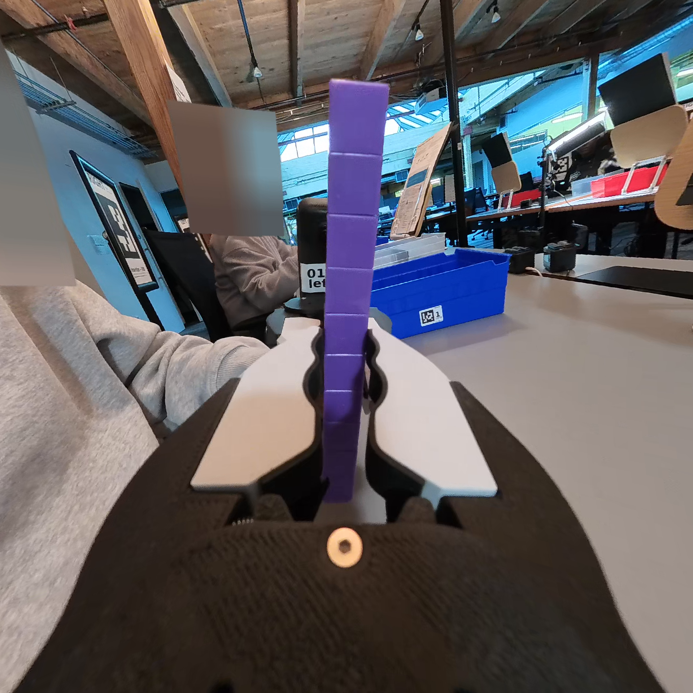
camera depth of pixel (145, 55):
1.461m
camera distance pixel (231, 66) minus pixel (422, 599):
4.158m
pixel (602, 405) → pixel (231, 66) length:
5.994m
pixel (368, 57) depth (from camera):
4.577m
camera proximity pixel (240, 347) vs pixel (602, 405):
pixel (602, 405)
pixel (240, 347) → pixel (145, 55) length:
2.030m
depth of pixel (641, 362):
0.318m
estimated 3D distance, pixel (422, 599) to pixel (641, 362):
0.414m
